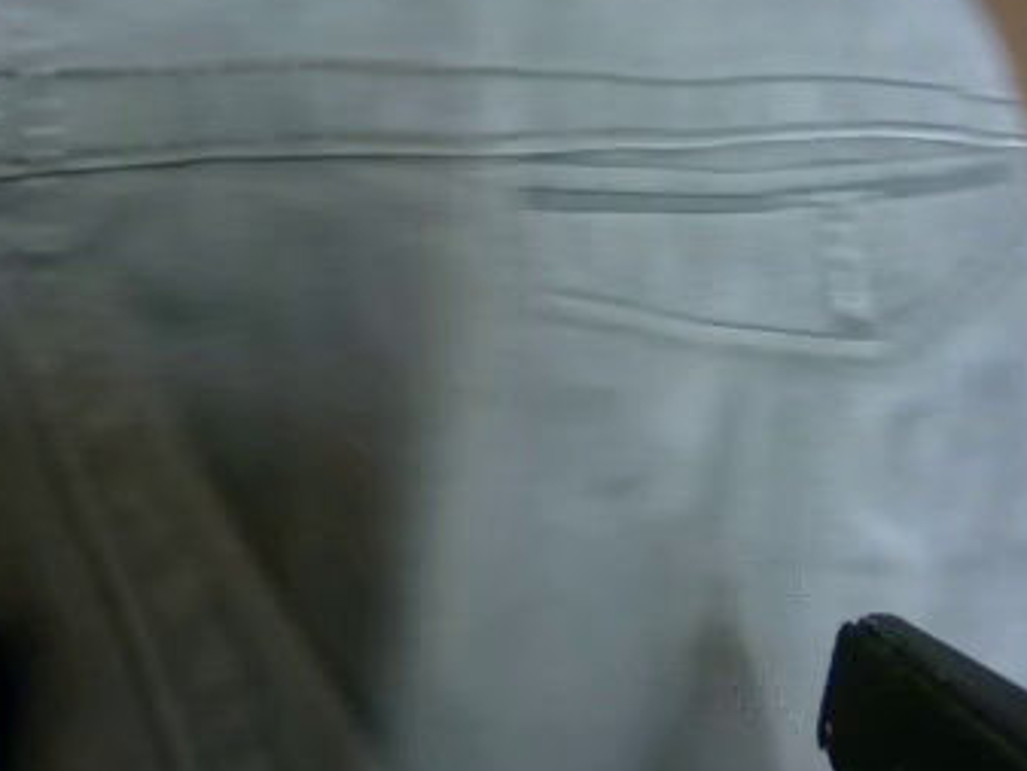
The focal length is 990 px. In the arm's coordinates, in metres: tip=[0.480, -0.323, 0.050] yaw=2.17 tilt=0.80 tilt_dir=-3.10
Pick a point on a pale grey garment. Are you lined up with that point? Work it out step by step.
Pale grey garment: at (220, 196)
Going straight down, the gripper lands at: (351, 652)
Offset right in the image ~ -0.017 m
Offset up in the image ~ 0.049 m
Image right, in the arm's axes = (cos(yaw), sin(yaw)) = (cos(2.17), sin(2.17)) = (-0.564, 0.826)
Image up, in the arm's axes = (-sin(yaw), cos(yaw)) = (-0.826, -0.564)
Move = offset right * image right + offset up * image up = -0.017 * (-0.564, 0.826) + 0.049 * (-0.826, -0.564) = (-0.031, -0.042) m
Goal = tip + move = (0.480, -0.323) + (-0.031, -0.042) = (0.449, -0.365) m
Length of the move = sqrt((-0.031)**2 + (-0.042)**2) = 0.052 m
Lined up (within 0.02 m)? 0.052 >= 0.02, so no
